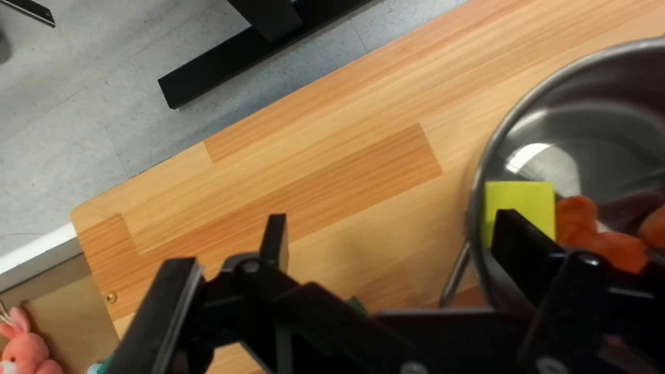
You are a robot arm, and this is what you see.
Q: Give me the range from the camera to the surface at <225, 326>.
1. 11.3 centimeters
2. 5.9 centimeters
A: 1. 11.3 centimeters
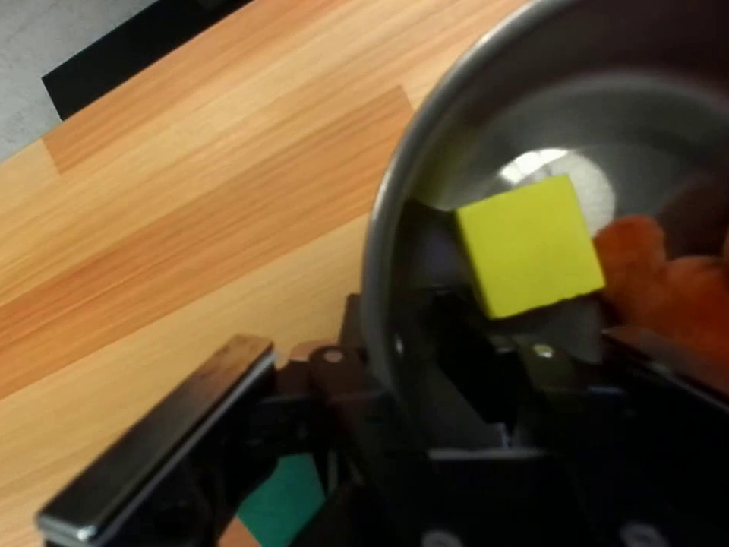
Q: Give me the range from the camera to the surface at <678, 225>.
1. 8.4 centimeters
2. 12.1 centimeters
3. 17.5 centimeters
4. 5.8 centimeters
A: 3. 17.5 centimeters
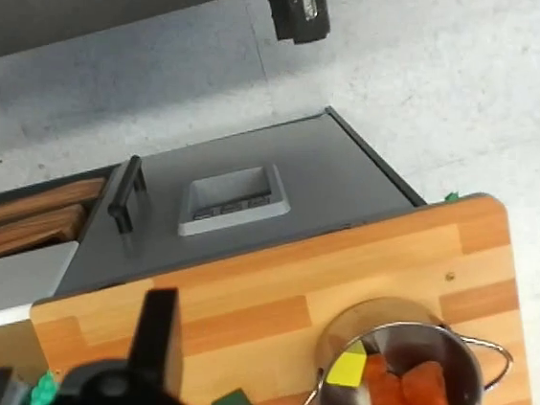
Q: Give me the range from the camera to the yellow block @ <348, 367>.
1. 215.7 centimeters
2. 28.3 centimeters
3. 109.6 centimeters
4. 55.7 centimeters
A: 4. 55.7 centimeters
